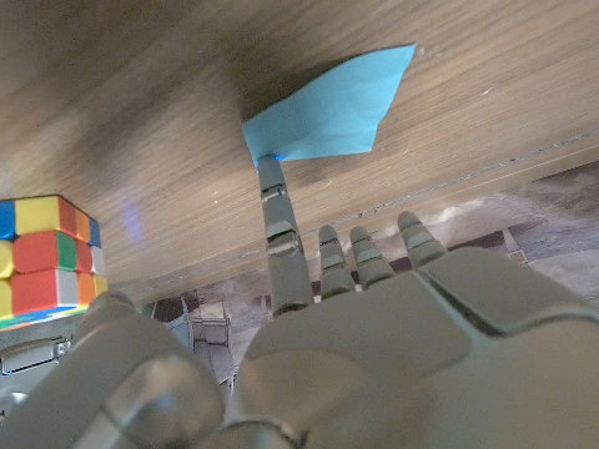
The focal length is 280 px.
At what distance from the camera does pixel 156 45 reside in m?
0.084

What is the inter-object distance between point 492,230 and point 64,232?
702 millimetres

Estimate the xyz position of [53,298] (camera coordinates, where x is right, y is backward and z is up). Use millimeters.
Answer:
(-116, -136, -33)

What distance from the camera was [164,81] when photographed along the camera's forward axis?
9.8 centimetres

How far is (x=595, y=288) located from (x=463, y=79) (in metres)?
0.648

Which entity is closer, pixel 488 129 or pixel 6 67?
pixel 6 67

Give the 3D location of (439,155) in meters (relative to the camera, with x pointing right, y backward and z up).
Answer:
(0.127, -0.246, 0.057)

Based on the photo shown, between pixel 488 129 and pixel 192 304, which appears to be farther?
pixel 192 304

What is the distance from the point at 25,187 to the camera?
0.456 feet

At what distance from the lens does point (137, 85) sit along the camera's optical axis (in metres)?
0.097

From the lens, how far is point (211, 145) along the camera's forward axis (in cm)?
14.1

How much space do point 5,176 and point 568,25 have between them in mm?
250

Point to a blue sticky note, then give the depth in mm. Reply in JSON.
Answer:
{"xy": [331, 106], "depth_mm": 129}

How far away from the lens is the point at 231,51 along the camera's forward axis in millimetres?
91

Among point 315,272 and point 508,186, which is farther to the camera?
point 315,272

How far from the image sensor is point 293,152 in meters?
0.164

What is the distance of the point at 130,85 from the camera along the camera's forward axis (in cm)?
9.6

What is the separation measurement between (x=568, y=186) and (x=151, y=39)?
74.7 cm
